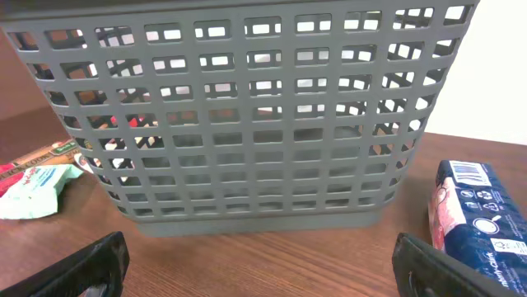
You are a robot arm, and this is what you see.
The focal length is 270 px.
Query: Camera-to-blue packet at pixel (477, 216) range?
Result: Roughly 0.240 meters
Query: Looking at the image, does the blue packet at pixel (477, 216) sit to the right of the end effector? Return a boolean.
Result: True
